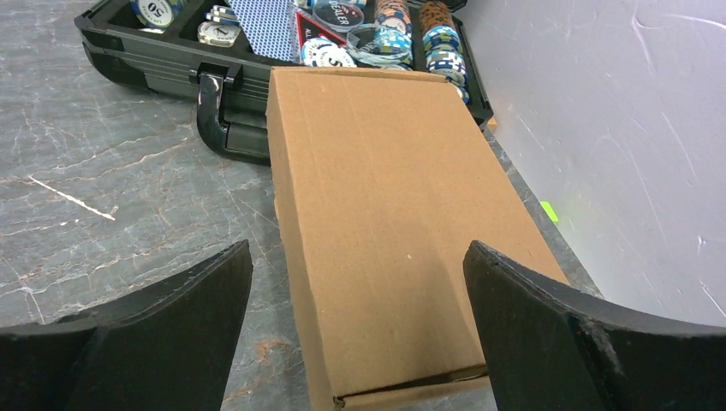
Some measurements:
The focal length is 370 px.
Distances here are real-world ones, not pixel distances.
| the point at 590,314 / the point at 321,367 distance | 9.0 centimeters |
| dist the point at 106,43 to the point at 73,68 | 8.1 centimeters |
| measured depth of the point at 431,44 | 35.6 centimeters |
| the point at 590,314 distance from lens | 7.4 centimeters |
